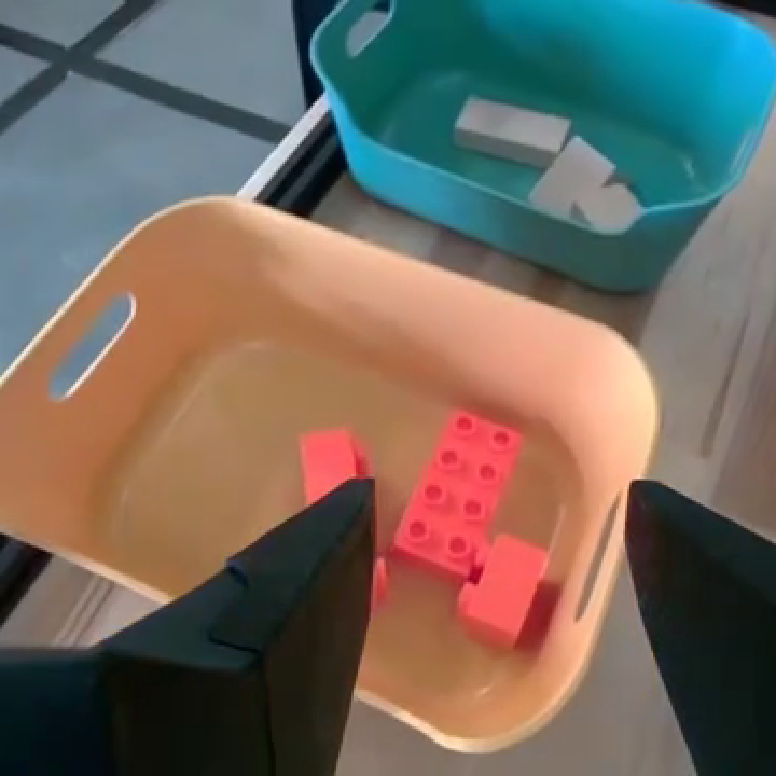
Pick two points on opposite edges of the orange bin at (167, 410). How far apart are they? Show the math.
Actual size ≈ 20.5 cm
Edge pixels: (59, 311), (613, 580)
Size in pixels = √((613 - 59)² + (580 - 311)²) = 616 px
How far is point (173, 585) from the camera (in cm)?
26.8
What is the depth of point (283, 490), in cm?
29.0
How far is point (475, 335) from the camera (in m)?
0.271
